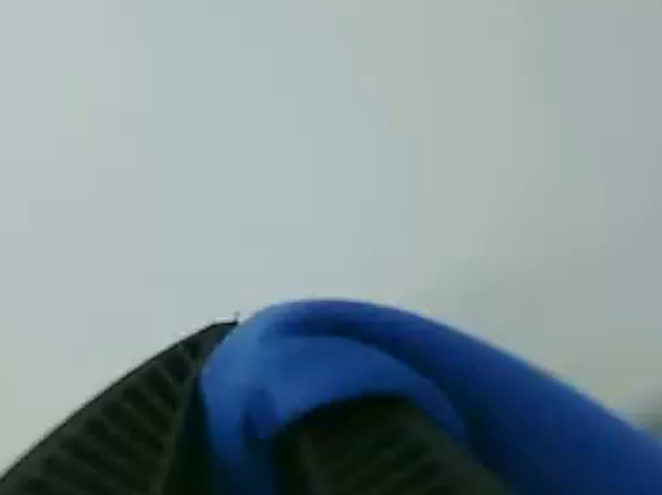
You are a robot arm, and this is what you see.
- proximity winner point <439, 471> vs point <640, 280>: point <439, 471>
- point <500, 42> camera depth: 339 millimetres
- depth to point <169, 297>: 364 millimetres
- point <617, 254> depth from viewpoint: 379 millimetres
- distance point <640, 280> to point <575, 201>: 50 millimetres
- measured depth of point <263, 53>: 331 millimetres
